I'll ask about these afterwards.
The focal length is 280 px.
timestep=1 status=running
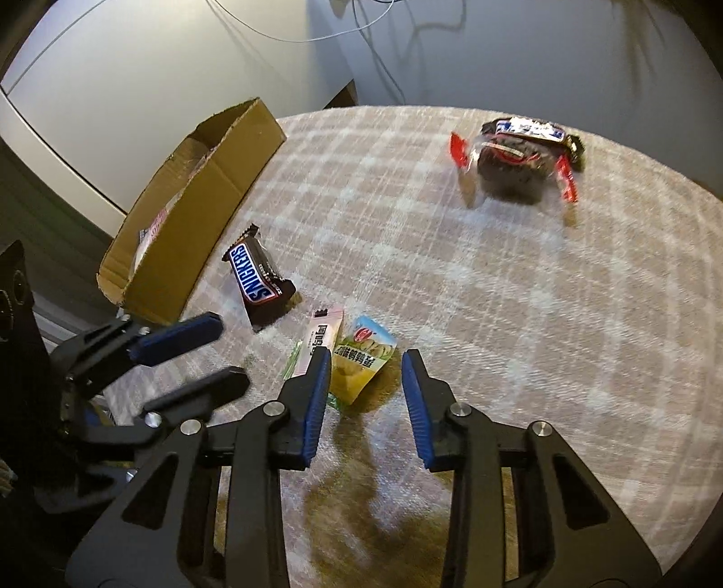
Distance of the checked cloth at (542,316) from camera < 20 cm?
Yep

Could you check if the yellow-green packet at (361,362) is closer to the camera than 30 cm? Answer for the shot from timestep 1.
Yep

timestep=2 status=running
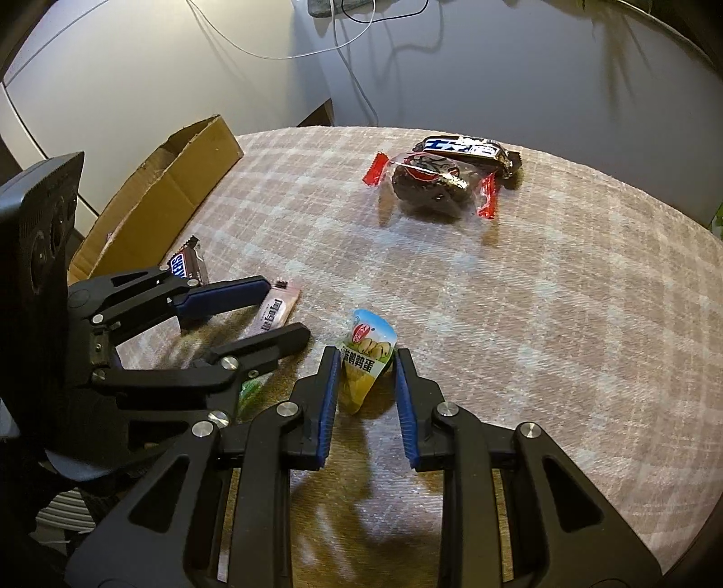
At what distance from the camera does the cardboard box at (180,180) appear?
About 22.7 cm

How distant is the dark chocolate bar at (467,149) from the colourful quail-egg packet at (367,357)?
About 14.9 cm

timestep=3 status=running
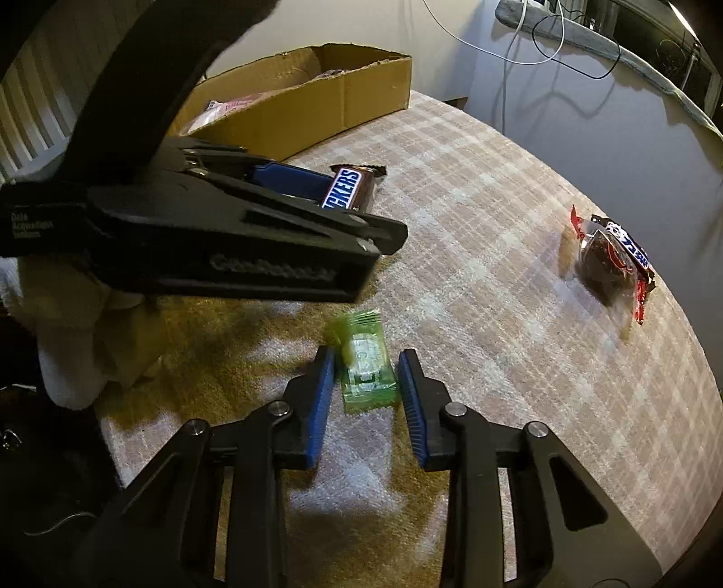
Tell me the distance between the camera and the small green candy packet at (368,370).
About 11.7 cm

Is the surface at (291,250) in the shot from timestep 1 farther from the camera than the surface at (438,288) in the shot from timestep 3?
Yep

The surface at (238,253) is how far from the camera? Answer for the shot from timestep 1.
About 19.1 cm

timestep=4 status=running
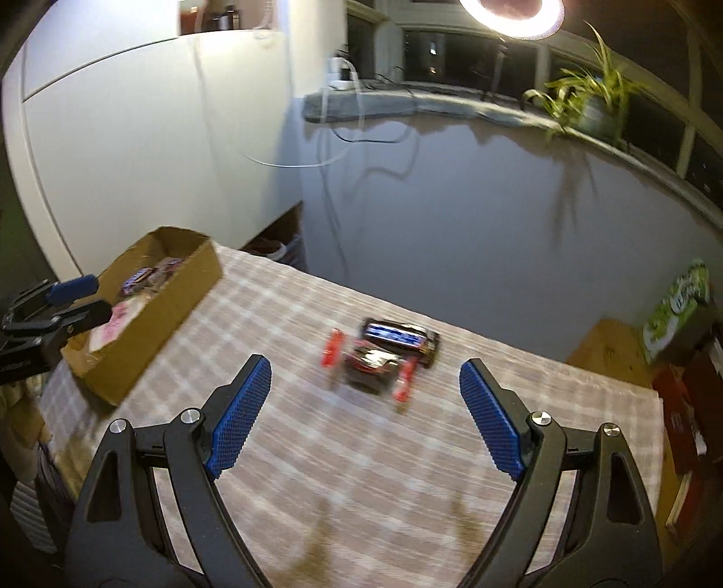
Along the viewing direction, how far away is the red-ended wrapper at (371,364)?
About 23.5 cm

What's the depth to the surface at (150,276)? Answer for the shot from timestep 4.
About 33.9 cm

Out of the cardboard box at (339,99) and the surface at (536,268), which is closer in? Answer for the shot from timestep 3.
The surface at (536,268)

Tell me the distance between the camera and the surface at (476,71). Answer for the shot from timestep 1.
About 44.9 cm

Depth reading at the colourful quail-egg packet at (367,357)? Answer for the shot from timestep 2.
About 11.3 cm

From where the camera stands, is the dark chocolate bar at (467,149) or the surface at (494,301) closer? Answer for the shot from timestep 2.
The surface at (494,301)

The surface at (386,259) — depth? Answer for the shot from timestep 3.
About 15.8 cm

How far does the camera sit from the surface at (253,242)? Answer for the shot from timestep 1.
About 19.5 cm

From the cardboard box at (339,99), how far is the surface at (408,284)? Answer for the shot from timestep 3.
About 16.9 cm

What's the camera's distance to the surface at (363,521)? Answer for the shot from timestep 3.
About 8.7 cm

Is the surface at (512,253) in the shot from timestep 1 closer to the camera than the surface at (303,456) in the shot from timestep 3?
Nope

